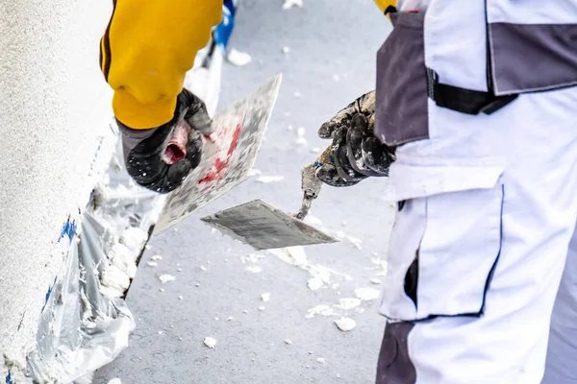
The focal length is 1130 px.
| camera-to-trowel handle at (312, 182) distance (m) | 1.7 |
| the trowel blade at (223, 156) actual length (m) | 0.3 |
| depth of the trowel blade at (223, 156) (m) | 1.6 |
